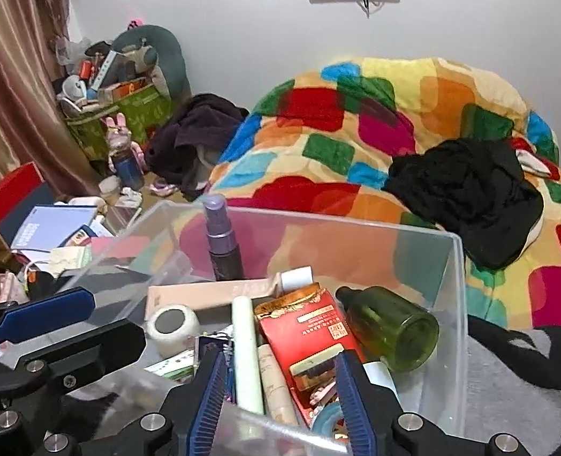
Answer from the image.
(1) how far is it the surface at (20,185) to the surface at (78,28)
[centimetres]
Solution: 148.4 cm.
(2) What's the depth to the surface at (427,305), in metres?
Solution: 0.237 m.
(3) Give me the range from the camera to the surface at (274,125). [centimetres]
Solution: 73.9 cm.
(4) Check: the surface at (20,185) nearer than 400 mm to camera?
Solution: Nope.
